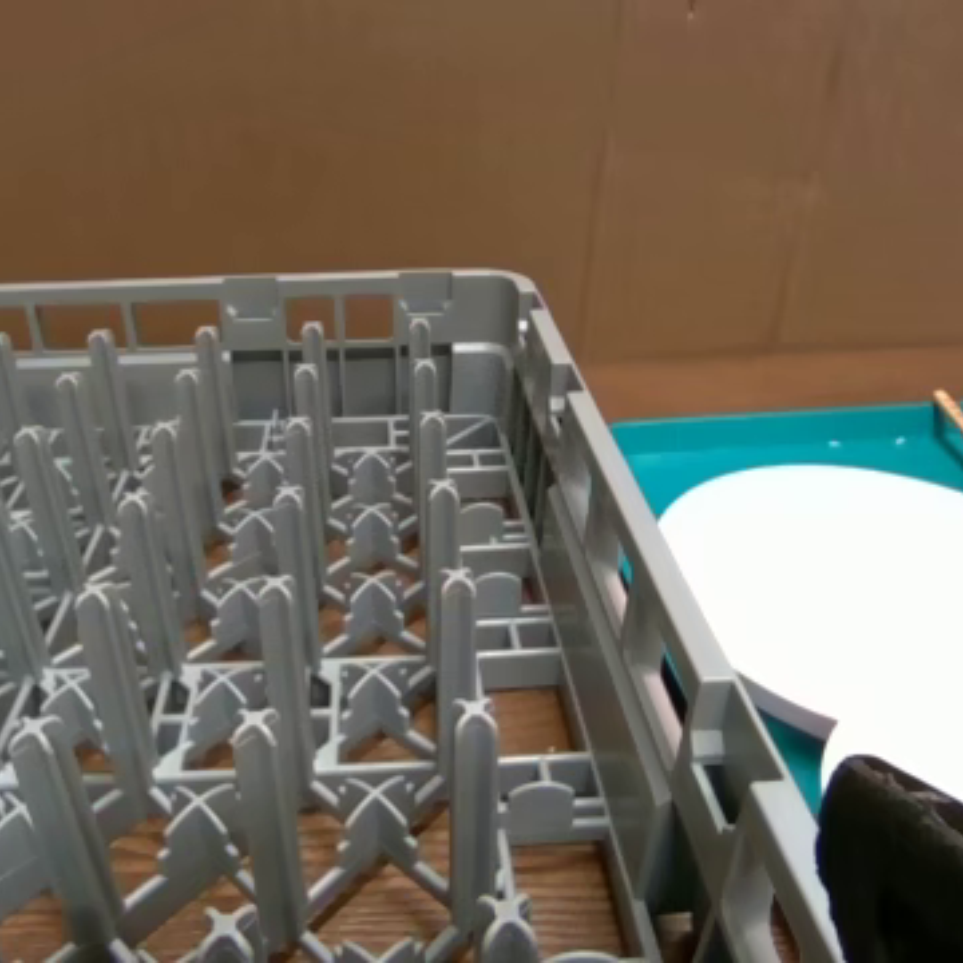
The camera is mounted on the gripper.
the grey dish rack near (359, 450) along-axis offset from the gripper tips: 35.3 cm.
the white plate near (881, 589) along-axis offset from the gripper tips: 25.4 cm.
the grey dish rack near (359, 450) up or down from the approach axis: Down.
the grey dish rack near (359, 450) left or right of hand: Left.
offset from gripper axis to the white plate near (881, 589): 21.1 cm right and 13.9 cm down.
